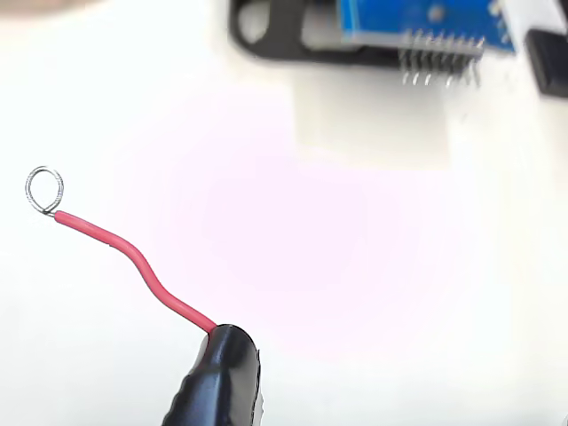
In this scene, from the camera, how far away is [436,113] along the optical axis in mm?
339

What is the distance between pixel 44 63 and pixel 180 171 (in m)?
0.125

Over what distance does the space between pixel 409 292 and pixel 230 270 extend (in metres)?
0.085

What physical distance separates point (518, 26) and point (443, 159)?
0.140 m

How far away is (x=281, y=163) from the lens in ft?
1.024

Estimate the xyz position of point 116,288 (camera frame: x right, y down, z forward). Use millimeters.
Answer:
(-86, 34, 273)

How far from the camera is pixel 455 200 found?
313 millimetres

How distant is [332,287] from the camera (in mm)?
284

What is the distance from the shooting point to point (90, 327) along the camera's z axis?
0.859ft

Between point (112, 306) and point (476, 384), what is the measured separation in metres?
0.174

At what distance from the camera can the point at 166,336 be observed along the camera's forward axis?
265 mm

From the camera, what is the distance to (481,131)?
13.23 inches

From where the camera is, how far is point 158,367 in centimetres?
25.6

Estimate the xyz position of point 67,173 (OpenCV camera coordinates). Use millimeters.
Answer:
(-121, -22, 296)

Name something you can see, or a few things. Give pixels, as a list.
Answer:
- red wire [132,257]
- board [426,22]
